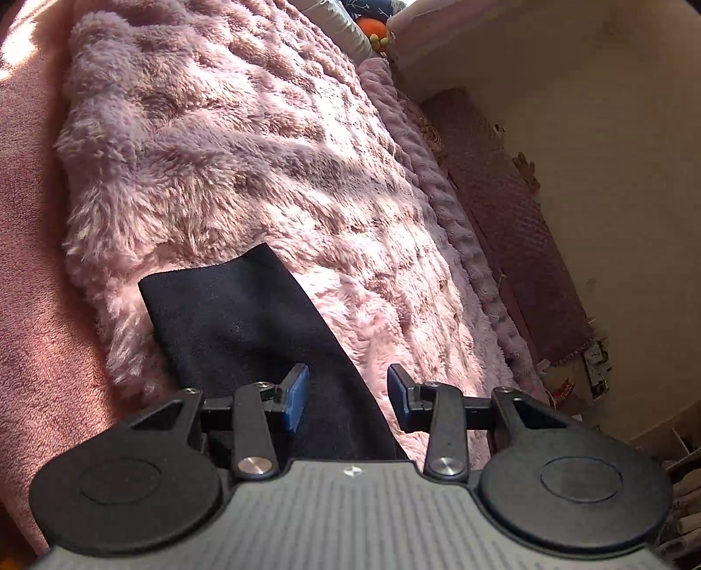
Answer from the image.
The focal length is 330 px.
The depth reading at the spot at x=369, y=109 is 77.1 centimetres.
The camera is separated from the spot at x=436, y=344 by 40.5 centimetres.
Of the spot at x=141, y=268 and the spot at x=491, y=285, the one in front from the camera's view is the spot at x=141, y=268.
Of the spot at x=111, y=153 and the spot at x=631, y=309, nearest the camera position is the spot at x=111, y=153.
